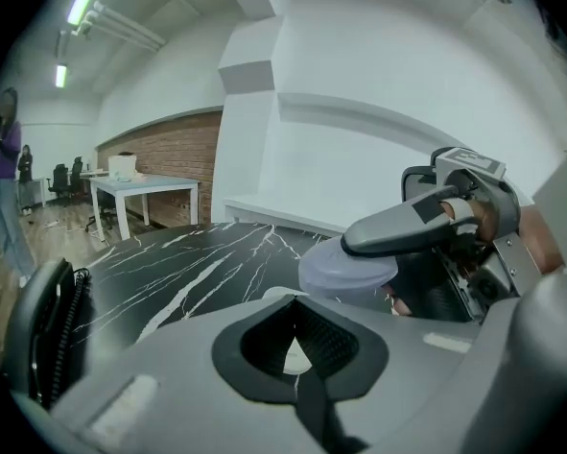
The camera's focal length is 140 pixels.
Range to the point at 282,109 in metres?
about 0.912m

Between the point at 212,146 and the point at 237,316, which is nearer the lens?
the point at 237,316

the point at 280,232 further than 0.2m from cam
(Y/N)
Y

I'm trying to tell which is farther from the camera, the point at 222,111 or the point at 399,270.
the point at 222,111

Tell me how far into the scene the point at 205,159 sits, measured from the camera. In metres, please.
about 1.238m

